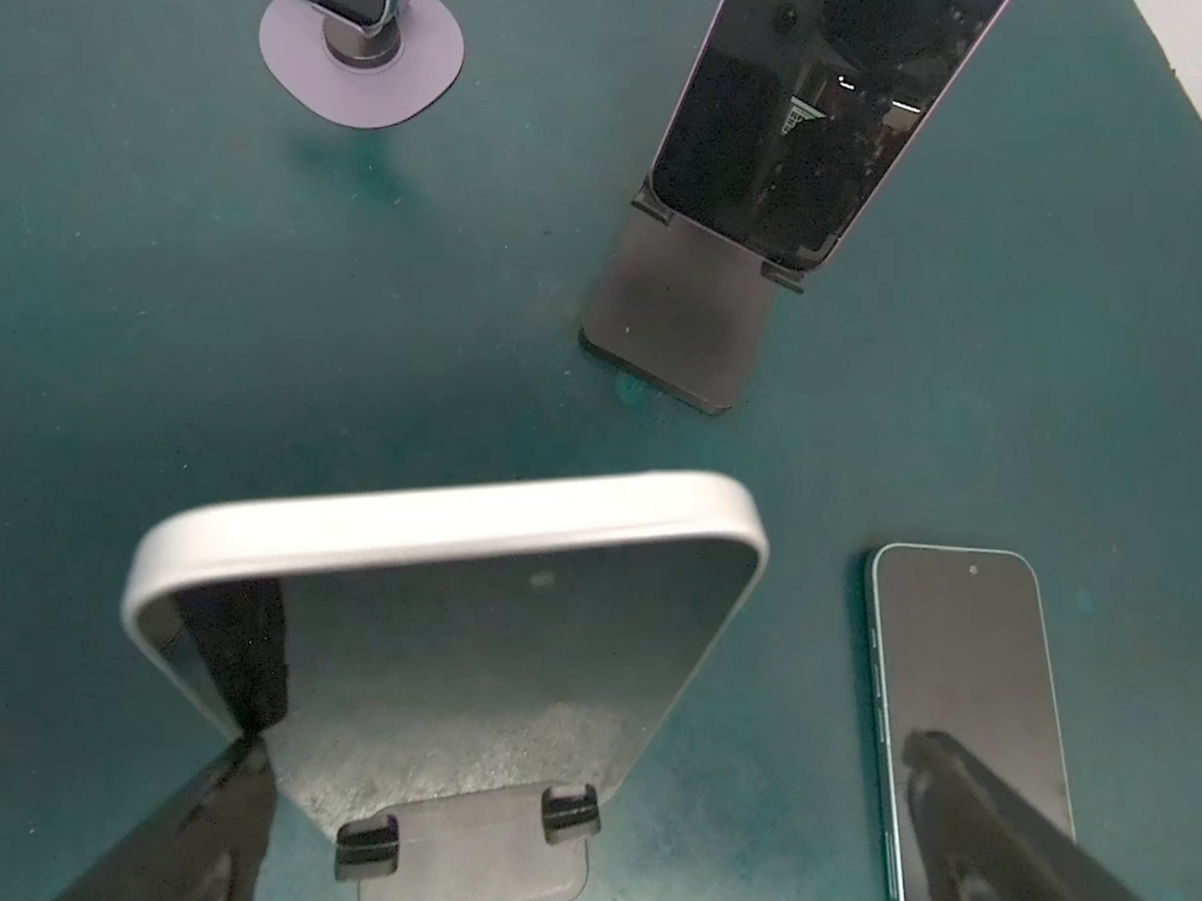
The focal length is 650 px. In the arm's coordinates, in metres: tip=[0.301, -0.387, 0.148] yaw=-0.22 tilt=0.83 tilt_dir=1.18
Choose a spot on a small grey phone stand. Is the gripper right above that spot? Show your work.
Small grey phone stand: pixel (474, 863)
Spot straight below the gripper: (506, 713)
Offset right in the image ≈ -0.009 m
Offset up in the image ≈ -0.040 m
Image right, in the arm's axes = (cos(yaw), sin(yaw)) = (cos(-0.22), sin(-0.22)) = (0.976, -0.218)
Image up, in the arm's axes = (-sin(yaw), cos(yaw)) = (0.218, 0.976)
Move = offset right * image right + offset up * image up = -0.009 * (0.976, -0.218) + (-0.040) * (0.218, 0.976) = (-0.018, -0.037) m
Goal = tip + move = (0.301, -0.387) + (-0.018, -0.037) = (0.283, -0.424) m
Distance to move = sqrt((-0.018)^2 + (-0.037)^2) = 0.041 m
Lined up (within 0.02 m)? 0.041 >= 0.02, so no
